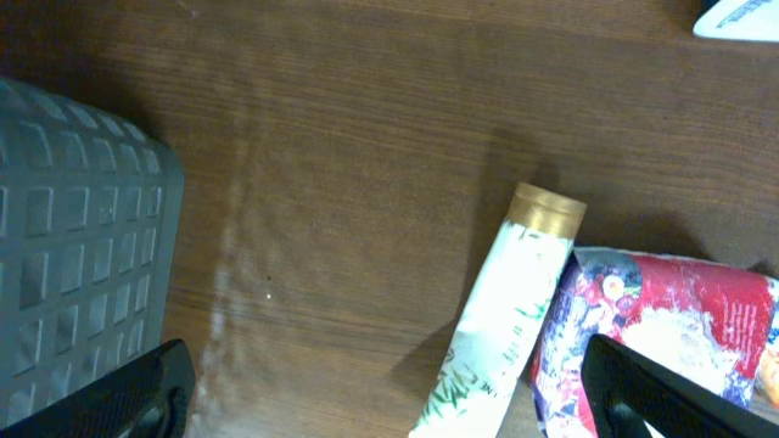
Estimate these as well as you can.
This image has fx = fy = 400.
Input: Give the lateral move that would center the gripper on the grey basket near column 90, row 177. I need it in cm. Round it. Tell me briefly.
Output: It's 17 centimeters left.
